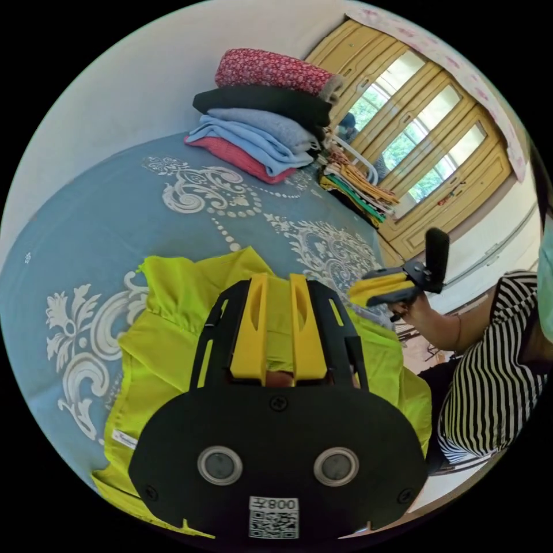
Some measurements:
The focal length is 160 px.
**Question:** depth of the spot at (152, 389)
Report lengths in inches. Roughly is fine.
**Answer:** 5 in.

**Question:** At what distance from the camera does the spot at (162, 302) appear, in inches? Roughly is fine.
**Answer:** 7 in.

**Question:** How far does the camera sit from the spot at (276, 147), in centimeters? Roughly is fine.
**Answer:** 38 cm.

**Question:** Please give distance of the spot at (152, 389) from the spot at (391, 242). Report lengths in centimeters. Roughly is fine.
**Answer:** 199 cm.

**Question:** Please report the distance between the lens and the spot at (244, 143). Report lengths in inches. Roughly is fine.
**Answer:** 15 in.

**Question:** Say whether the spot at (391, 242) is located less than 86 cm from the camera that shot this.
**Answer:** Nope.

